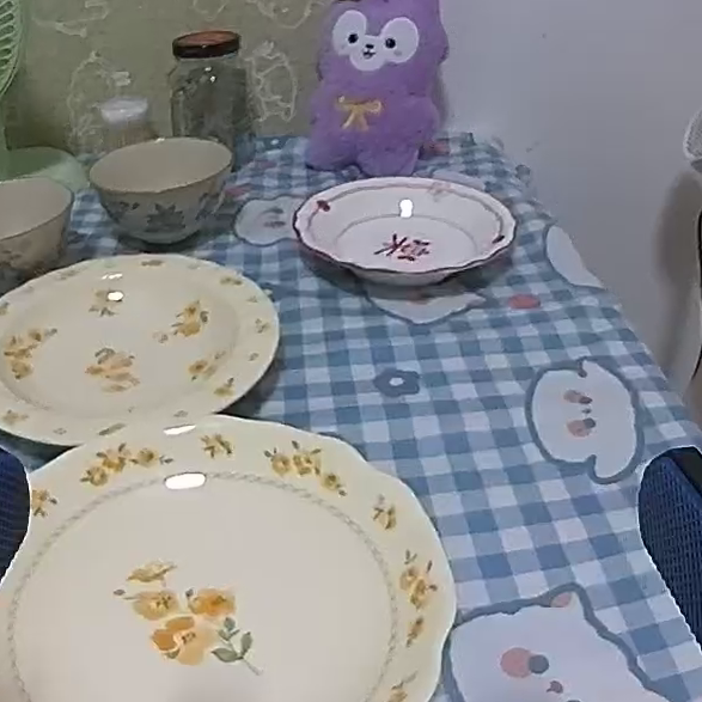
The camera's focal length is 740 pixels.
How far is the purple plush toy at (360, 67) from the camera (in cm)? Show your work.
Physical span: about 12.0 cm
Opposite edges: (319, 63), (436, 77)
Apparent span = sqrt((436 - 319)^2 + (77 - 63)^2) = 118 px
Depth = focal length * physical span / apparent span = 740 * 12.0 / 118 = 75.3 cm
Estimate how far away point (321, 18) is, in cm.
79.3
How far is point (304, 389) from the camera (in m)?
0.443
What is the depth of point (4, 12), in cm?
57.0
